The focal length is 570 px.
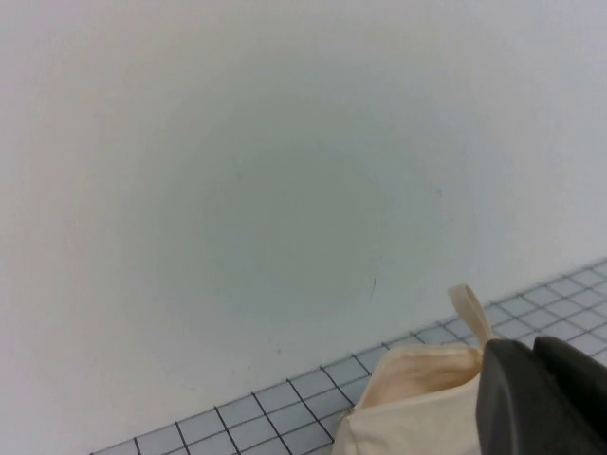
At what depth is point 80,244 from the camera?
567 millimetres

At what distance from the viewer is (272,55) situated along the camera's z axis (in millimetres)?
588

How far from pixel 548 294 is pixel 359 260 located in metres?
0.339

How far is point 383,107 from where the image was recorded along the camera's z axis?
0.667 metres

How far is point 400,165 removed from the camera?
706mm

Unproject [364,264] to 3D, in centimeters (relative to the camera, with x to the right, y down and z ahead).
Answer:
(8.3, 3.8, 73.5)

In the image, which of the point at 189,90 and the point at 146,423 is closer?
the point at 189,90

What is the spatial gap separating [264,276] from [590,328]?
18.08 inches

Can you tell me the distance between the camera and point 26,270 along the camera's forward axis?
55.2cm

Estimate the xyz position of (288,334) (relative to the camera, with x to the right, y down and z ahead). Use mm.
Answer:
(-14, 125, 721)

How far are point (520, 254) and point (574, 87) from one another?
24.5 centimetres

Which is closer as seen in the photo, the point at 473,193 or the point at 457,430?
the point at 457,430

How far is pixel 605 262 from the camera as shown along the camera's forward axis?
0.946 m

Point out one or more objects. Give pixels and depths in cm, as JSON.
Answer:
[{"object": "pencil case", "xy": [417, 403], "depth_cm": 51.9}]

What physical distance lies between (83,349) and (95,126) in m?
0.236

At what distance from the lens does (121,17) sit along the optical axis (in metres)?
0.516

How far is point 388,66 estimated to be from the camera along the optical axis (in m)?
0.651

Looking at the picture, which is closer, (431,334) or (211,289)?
(211,289)
